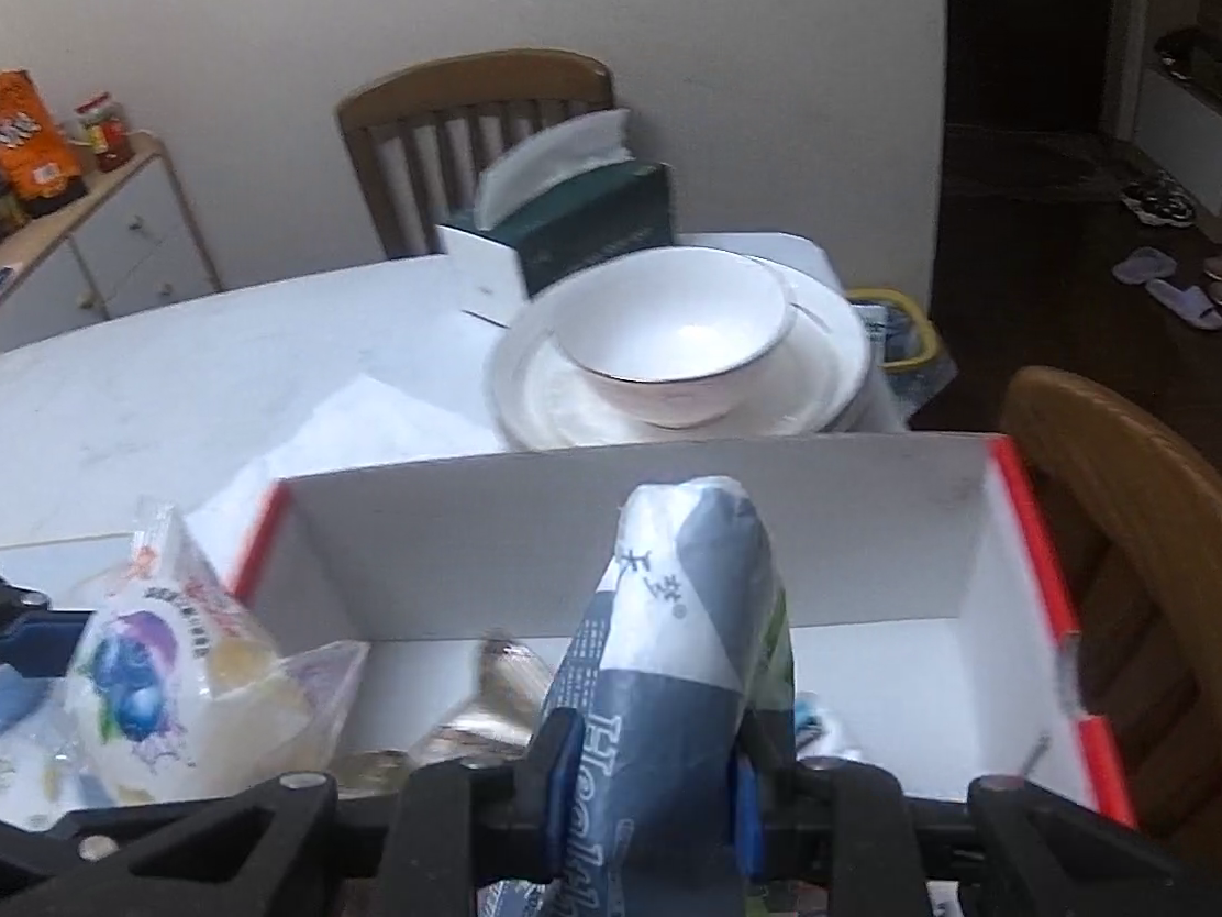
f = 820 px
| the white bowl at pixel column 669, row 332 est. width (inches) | 4.2 |
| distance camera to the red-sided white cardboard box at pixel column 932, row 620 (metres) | 0.350 |
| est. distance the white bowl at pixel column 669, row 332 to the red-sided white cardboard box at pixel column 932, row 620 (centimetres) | 19.6 |
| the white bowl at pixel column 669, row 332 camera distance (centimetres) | 41.7 |
